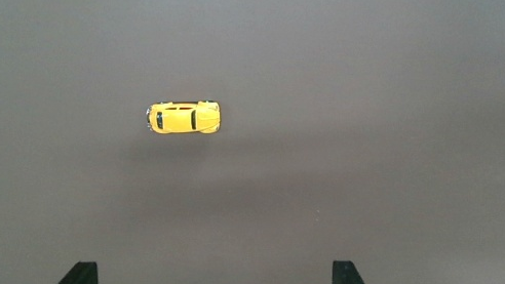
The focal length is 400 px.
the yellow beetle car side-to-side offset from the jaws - 74 millimetres left
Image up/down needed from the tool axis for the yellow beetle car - up
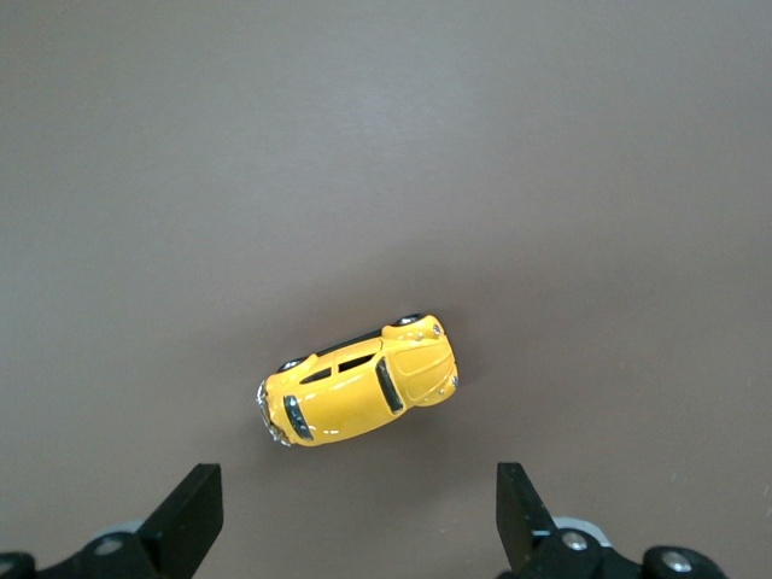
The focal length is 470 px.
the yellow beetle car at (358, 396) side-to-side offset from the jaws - 5 millimetres left
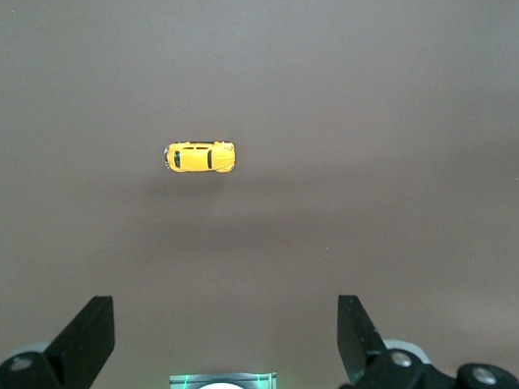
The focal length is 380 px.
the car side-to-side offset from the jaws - 68 millimetres left
